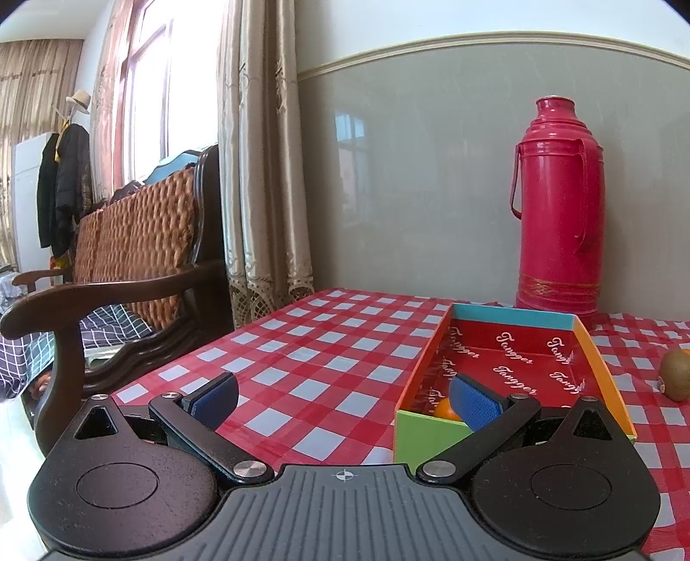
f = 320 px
Input: i need the depth for the spot at (428, 86)
Report lengths in m.
Output: 0.545
Input: From this vantage point, how far off is the spot at (90, 278)? Report lengths in m.
Output: 1.275
Input: the spot at (224, 160) or the spot at (468, 118) nearer to camera
Output: spot at (468, 118)
Input: Estimate the distance from the camera to the spot at (468, 445). Report lengths in m.
Output: 0.069
Input: How far back from the lens is the spot at (260, 330)? Report lengths in m.
Output: 0.490
